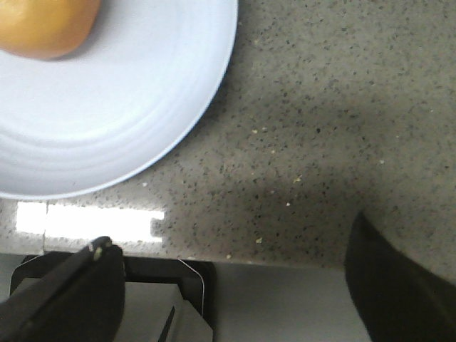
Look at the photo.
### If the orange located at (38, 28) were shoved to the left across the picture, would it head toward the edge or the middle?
The edge.

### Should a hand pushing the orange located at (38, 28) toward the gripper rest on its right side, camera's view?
No.

